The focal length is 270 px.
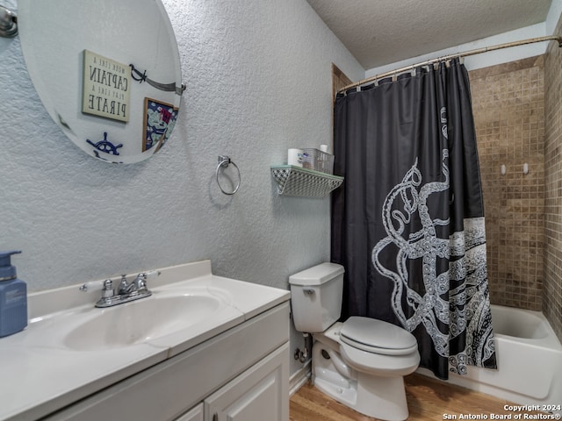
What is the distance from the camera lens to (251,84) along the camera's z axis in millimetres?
1341

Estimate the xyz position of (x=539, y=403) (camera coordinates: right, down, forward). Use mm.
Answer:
(1426, 1063, 1485)

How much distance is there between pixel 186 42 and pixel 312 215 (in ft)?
3.95

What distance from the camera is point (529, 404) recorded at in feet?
4.95

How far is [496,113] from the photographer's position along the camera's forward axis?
2.09m

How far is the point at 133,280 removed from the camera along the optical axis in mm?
858

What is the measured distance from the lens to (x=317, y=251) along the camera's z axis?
1907 mm

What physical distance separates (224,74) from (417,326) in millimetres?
1842

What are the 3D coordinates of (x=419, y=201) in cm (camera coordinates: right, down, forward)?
(90, -6, 176)

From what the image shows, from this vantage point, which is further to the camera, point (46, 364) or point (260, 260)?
point (260, 260)

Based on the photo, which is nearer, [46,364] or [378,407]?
[46,364]

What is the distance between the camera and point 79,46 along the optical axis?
76 cm

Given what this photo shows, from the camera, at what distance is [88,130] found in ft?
2.55

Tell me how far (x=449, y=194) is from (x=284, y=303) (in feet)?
4.44

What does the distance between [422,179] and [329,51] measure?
3.81ft

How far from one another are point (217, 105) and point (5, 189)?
76cm

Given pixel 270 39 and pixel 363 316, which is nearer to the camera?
pixel 270 39

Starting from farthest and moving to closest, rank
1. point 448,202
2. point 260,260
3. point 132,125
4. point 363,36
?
point 363,36, point 448,202, point 260,260, point 132,125

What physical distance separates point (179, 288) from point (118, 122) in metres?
0.58

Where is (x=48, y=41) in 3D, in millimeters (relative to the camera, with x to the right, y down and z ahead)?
(-610, -444, 707)

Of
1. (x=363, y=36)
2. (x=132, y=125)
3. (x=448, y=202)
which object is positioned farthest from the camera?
(x=363, y=36)

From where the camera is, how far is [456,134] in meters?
1.65

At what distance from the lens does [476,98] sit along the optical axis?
2160 millimetres
